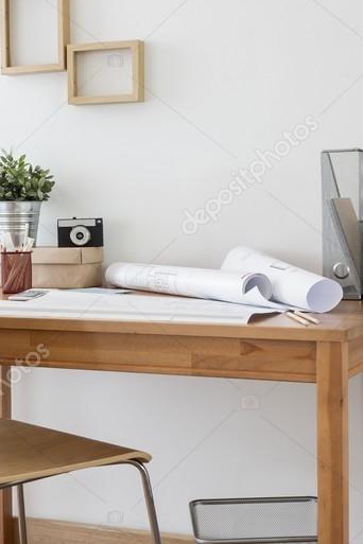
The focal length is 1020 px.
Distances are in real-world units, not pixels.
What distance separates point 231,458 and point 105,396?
368mm

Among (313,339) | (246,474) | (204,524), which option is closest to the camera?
(313,339)

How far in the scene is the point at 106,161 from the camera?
2.56m

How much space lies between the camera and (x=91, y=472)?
8.63 feet

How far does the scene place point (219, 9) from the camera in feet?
7.85

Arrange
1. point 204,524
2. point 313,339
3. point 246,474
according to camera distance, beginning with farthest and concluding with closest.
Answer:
point 246,474 > point 204,524 > point 313,339

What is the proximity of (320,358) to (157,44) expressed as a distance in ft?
3.68

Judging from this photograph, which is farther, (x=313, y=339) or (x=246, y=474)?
(x=246, y=474)

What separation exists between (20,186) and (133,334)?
0.80 m

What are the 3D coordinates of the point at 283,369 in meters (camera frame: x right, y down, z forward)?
(0.17, 0.16, 1.69)

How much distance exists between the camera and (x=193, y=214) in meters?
2.45

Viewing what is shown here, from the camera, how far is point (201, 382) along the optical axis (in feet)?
8.16

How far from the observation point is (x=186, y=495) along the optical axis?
251 centimetres

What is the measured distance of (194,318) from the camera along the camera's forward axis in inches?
69.7

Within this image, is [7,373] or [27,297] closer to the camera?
[27,297]

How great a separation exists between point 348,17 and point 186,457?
1.11 m

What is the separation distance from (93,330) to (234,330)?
0.90ft

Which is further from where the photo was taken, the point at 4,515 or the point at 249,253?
the point at 4,515

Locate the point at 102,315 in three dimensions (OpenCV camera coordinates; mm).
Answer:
(-143, 78, 1850)

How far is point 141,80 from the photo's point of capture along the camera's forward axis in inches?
97.8

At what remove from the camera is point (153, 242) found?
251cm

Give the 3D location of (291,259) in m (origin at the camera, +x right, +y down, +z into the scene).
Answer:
(0.26, -0.03, 2.37)

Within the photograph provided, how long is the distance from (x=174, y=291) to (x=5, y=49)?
912 mm
